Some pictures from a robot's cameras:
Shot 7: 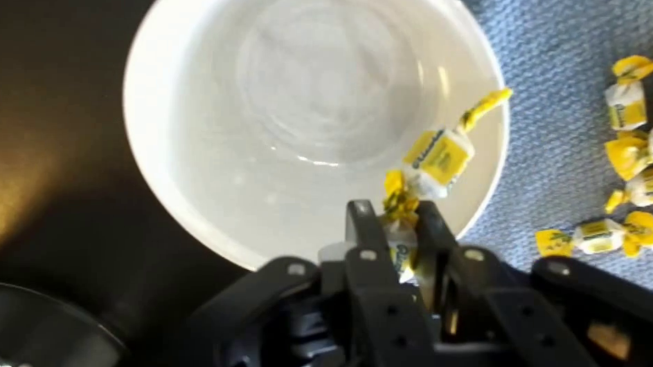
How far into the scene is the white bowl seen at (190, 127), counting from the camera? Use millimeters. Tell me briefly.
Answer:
Looks like 234 millimetres.
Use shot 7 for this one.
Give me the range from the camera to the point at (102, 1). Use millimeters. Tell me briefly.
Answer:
About 275 millimetres from the camera.
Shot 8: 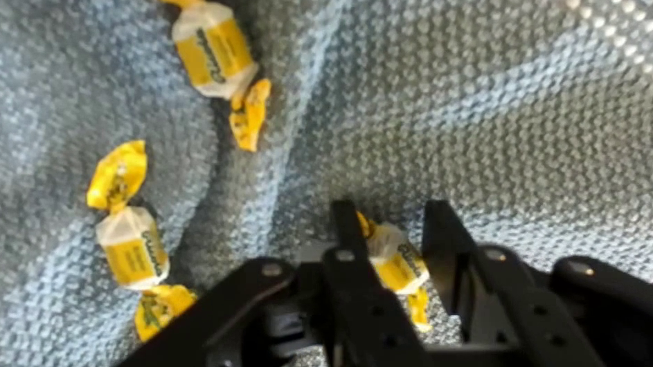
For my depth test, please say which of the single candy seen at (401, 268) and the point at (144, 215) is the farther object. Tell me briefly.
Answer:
The single candy seen at (401, 268) is further away.
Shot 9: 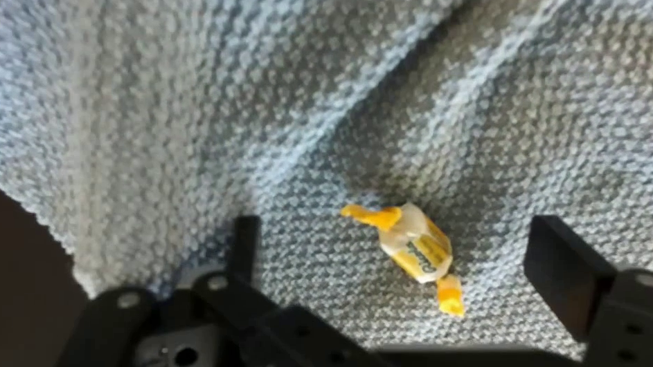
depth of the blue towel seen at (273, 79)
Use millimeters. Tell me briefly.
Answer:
About 128 millimetres from the camera.
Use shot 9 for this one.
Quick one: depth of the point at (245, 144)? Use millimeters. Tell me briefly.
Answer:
Roughly 132 millimetres from the viewpoint.
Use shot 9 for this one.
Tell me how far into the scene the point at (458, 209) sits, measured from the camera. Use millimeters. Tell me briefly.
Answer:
Approximately 166 millimetres.
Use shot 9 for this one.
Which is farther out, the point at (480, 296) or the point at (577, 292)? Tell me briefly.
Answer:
Farther: the point at (480, 296)
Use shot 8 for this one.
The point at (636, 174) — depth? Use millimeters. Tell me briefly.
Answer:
The camera is 182 millimetres from the point at (636, 174).
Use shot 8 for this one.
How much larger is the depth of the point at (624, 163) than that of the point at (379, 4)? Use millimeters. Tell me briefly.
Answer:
About 36 millimetres.
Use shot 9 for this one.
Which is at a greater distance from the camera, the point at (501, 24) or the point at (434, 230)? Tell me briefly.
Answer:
It would be the point at (434, 230).
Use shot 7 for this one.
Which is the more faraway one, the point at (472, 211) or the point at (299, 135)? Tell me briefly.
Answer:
Looks like the point at (299, 135).
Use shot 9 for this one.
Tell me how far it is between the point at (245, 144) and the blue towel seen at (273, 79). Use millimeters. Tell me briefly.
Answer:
Just about 18 millimetres.
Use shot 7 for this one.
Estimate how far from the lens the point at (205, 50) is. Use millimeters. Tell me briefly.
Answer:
That's 233 millimetres.
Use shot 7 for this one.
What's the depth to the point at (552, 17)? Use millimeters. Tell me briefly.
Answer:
About 242 millimetres.
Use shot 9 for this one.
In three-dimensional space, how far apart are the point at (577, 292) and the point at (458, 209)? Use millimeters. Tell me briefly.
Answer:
That's roughly 43 millimetres.
